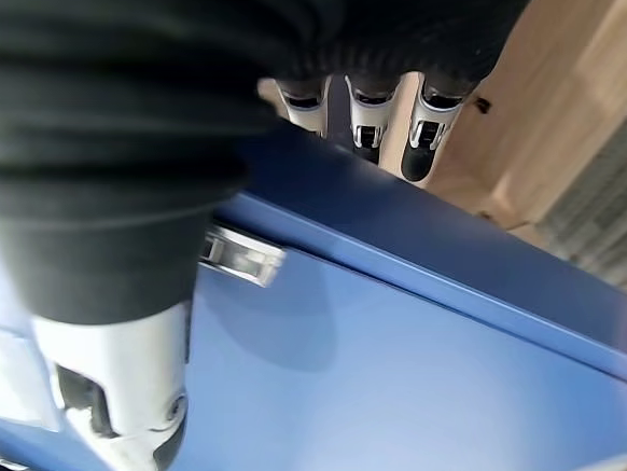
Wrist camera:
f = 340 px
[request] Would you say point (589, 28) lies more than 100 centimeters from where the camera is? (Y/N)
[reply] N.
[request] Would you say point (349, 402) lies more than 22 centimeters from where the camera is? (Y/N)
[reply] N.
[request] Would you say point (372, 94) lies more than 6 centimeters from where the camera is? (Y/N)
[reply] Y.
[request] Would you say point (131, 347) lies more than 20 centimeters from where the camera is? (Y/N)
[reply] N.
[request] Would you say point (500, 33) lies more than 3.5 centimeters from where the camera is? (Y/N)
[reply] Y.
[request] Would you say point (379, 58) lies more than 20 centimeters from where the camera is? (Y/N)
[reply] N.
